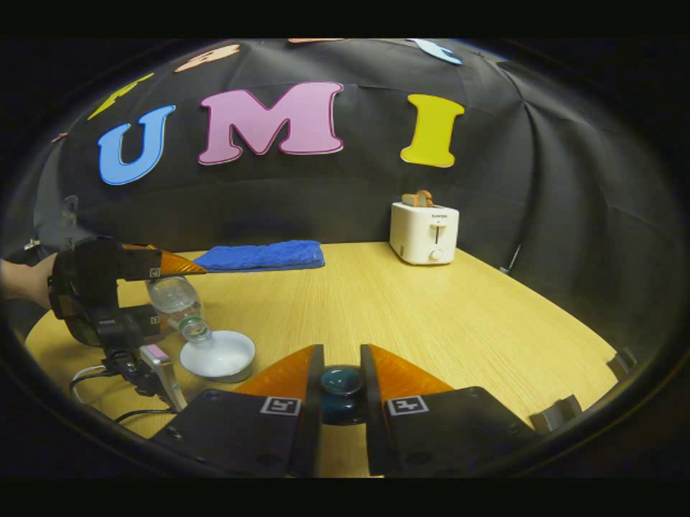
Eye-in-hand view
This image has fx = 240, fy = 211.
the point at column 307, row 155 camera distance:
57 centimeters
depth order the point at column 198, row 390 vs the point at column 481, row 243 - farther:
the point at column 481, row 243
the point at column 234, row 223 depth estimate:
64 centimeters
